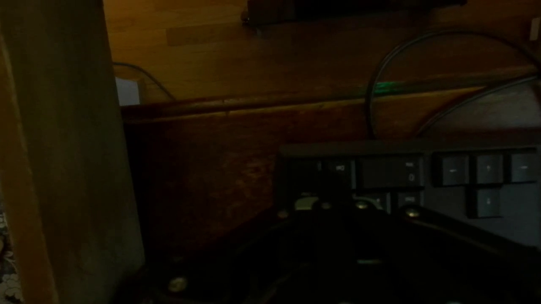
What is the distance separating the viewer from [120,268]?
16.9 centimetres

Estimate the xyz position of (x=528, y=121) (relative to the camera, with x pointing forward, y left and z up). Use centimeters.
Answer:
(18.9, -15.5, 2.0)

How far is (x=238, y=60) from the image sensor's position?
1.068 metres

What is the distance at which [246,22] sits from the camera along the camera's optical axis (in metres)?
0.994

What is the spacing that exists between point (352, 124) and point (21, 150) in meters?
0.162

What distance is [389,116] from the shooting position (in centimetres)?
19.0

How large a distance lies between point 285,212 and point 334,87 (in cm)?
10.6

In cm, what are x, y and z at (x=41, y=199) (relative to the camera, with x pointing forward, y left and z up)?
(12.1, 9.0, -1.8)

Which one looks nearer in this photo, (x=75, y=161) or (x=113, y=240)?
(x=75, y=161)

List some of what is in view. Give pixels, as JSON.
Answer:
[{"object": "cable", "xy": [372, 84]}]

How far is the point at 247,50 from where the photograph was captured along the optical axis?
1.060 meters

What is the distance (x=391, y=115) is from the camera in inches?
7.47

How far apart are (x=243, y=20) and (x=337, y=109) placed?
0.944 meters

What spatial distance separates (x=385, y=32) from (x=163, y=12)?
75.2 cm

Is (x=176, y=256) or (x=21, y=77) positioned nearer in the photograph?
(x=21, y=77)

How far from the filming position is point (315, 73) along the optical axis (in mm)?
1060

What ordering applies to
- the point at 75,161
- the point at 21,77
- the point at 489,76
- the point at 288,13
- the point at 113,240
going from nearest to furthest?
the point at 21,77
the point at 75,161
the point at 113,240
the point at 489,76
the point at 288,13

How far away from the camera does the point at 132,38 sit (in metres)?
1.078
